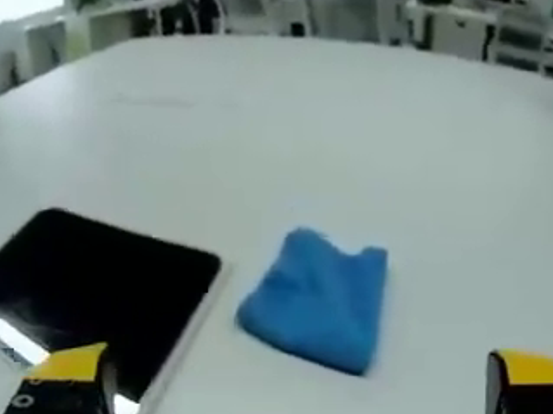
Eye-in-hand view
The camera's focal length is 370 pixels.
estimated width of the blue cleaning cloth: 0.084 m
camera range to the blue cleaning cloth: 0.232 m
